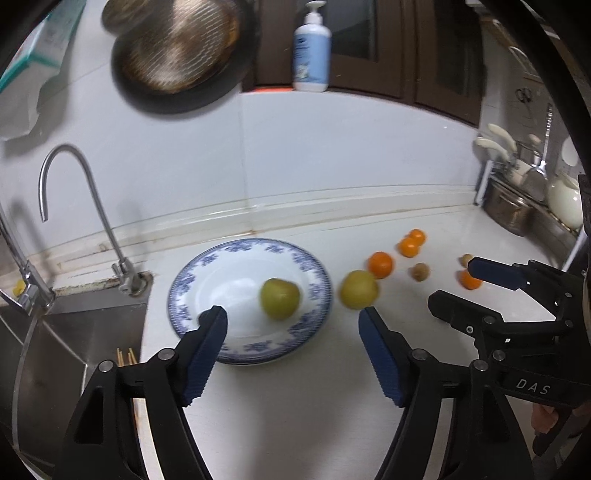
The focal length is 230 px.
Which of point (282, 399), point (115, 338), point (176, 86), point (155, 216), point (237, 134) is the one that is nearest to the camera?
point (282, 399)

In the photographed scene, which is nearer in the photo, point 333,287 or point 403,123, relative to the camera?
point 333,287

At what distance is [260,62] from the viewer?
0.974 feet

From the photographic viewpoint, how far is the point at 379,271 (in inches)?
11.93

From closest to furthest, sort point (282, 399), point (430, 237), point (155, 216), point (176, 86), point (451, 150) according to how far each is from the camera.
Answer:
1. point (282, 399)
2. point (176, 86)
3. point (155, 216)
4. point (430, 237)
5. point (451, 150)

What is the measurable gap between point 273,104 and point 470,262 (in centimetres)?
33.2

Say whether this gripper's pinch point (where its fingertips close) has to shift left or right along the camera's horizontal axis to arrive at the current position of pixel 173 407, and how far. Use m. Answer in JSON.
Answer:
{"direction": "left", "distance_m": 0.036}

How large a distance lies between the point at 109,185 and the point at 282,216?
32.5cm

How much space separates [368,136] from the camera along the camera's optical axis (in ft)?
1.23

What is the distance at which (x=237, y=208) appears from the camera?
38.9 cm

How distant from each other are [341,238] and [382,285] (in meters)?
0.12

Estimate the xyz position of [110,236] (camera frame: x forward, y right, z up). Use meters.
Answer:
(0.246, -0.260, 0.021)

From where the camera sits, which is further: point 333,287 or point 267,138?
point 267,138

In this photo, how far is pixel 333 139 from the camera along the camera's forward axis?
1.184 feet

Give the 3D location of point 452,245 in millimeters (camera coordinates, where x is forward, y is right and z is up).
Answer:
(388, 329, 10)

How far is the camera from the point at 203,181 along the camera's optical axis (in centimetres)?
34.2

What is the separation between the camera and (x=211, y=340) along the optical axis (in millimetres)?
92

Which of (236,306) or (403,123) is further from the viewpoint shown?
(403,123)

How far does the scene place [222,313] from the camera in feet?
0.37

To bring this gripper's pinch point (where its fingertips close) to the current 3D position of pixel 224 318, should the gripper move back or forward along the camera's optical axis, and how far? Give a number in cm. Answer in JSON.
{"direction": "back", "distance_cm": 1.8}

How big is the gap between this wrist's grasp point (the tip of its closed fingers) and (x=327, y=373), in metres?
0.12

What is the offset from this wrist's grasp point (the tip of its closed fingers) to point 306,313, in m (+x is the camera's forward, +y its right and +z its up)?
(0.131, 0.016, -0.040)

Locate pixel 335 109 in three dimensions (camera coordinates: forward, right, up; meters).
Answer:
(0.328, 0.071, 0.239)

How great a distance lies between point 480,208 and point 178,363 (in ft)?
2.76

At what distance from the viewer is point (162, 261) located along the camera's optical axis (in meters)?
0.35

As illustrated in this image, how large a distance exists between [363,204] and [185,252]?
0.36 metres

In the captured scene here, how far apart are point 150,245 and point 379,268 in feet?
1.28
